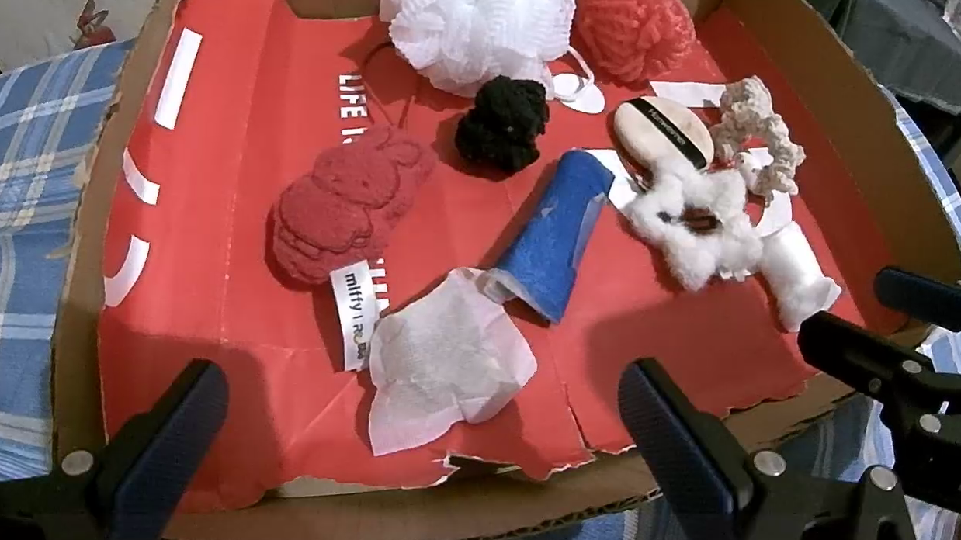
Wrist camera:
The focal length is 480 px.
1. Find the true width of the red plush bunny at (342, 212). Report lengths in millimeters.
39 mm.
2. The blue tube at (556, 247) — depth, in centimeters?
16.7 cm.
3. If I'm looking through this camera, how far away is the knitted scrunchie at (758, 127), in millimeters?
197 mm.
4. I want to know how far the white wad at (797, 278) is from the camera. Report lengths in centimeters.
16.5 cm.
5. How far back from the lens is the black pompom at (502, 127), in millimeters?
182 mm.
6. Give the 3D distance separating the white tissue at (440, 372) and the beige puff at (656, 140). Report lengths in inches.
6.2 in.
